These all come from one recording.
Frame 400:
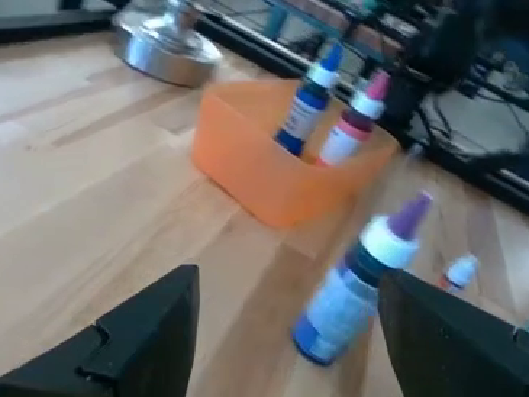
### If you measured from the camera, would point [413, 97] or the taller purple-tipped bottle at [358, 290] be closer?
The taller purple-tipped bottle at [358, 290].

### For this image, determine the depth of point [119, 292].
26.7 centimetres.

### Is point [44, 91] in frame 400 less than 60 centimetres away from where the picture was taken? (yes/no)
Yes.

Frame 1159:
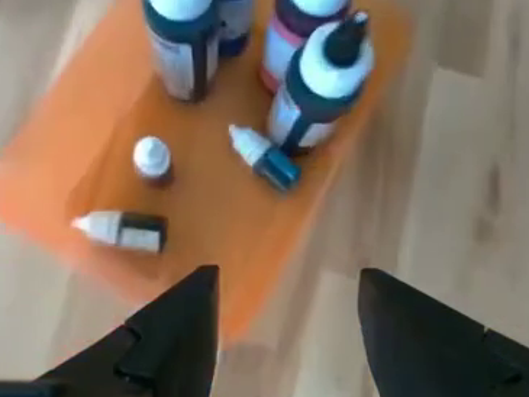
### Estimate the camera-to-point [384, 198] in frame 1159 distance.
28.8 centimetres.

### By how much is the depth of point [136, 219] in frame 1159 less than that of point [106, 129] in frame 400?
14.9 centimetres.

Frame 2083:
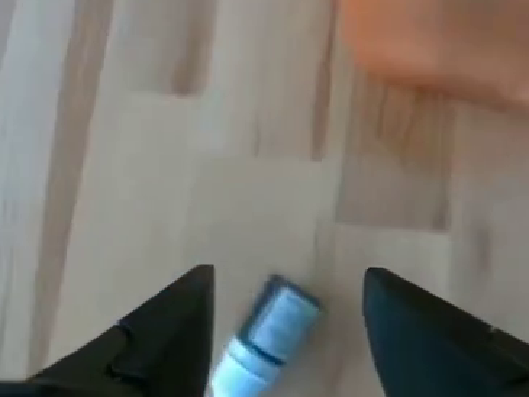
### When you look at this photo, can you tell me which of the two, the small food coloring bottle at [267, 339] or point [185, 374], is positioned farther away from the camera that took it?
The small food coloring bottle at [267, 339].

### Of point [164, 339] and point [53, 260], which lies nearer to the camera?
Point [164, 339].

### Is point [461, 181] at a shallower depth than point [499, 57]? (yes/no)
No.

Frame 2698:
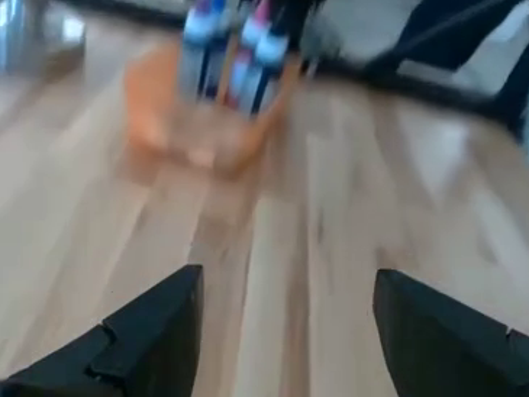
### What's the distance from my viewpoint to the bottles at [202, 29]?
40.0 centimetres.

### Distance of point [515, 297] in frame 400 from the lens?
47.4 centimetres.

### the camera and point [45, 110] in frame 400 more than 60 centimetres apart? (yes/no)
No.

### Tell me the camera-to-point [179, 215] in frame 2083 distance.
17.4 centimetres.

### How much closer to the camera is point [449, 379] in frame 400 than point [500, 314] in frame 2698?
28.5 centimetres.

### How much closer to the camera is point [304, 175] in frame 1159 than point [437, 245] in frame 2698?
12.9 centimetres.

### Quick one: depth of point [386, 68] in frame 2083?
16.4 centimetres.

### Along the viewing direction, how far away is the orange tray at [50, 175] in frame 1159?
27.1 centimetres.

